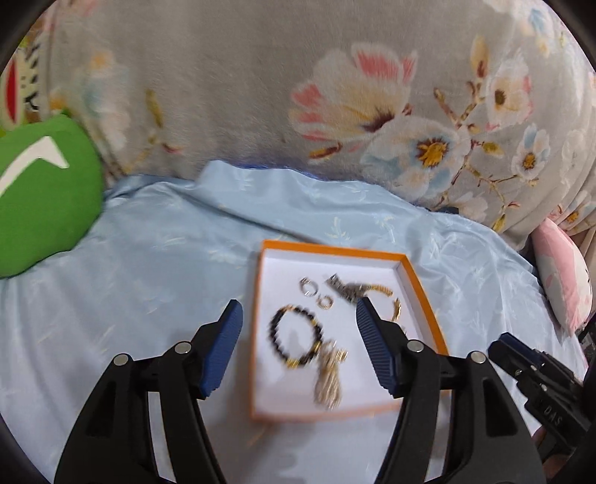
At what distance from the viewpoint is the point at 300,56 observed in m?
0.231

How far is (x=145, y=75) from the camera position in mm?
214

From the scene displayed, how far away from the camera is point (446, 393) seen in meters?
0.177

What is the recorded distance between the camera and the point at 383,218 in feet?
1.152

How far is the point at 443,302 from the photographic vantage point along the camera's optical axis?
0.276 m

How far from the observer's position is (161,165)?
34.1cm

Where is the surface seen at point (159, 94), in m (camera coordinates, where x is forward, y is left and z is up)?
(0.246, 0.210, 0.224)

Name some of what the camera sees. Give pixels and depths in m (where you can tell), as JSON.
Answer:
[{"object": "small gold hoop earring", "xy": [326, 301]}, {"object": "orange-rimmed white tray", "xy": [372, 385], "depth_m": 0.188}, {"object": "silver clasp", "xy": [345, 289], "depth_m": 0.275}, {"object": "pink pillow", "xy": [563, 276]}, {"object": "green cushion", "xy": [41, 194]}, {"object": "black bead bracelet", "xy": [294, 335]}]

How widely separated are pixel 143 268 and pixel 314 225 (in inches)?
9.43

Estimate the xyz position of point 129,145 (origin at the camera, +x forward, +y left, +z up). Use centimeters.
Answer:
(29.8, 30.0, 17.2)

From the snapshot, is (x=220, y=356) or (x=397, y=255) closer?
(x=220, y=356)

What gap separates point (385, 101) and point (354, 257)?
24.0cm

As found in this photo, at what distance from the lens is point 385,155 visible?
1.178 ft

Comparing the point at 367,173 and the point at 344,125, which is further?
the point at 367,173

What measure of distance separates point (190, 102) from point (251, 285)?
0.921 ft

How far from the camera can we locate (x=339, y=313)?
25.3 centimetres

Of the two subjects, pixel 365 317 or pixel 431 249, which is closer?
pixel 365 317

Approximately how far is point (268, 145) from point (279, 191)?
0.271ft
